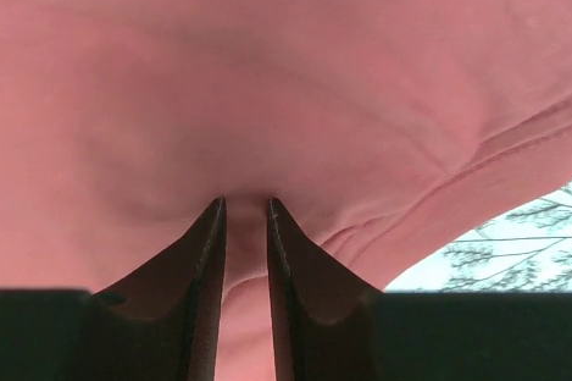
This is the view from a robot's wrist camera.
The fabric at <383, 38> appears at a camera distance of 12 centimetres.
The side of the gripper that the fabric at <383, 38> is on is the right.
